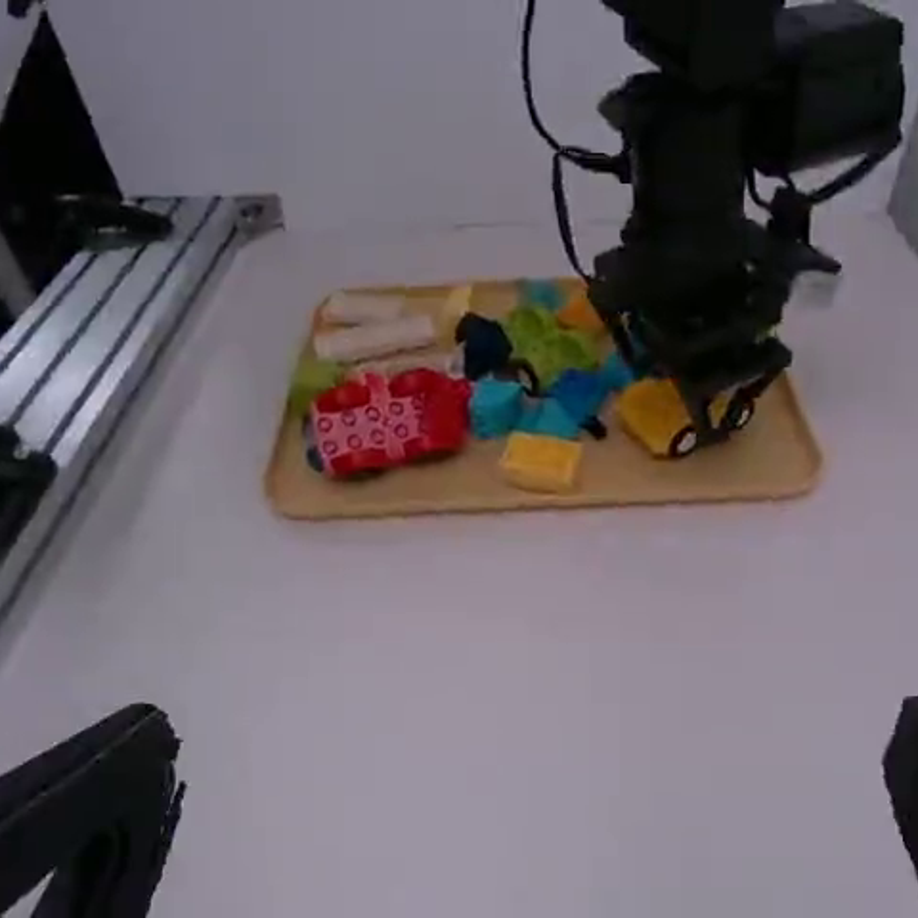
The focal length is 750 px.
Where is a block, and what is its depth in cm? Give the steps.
Position in the image: (538, 463)
Opposite edges: (502, 457), (578, 469)
Span in the image = sqrt((578 - 502)^2 + (469 - 457)^2) = 77 px
Actual span ≈ 5.0 cm
Depth = focal length * actual span / span in the image = 750 * 5.0 / 77 = 48.7 cm
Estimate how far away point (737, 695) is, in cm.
39.9
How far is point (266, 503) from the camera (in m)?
0.507
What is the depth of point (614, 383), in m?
0.563
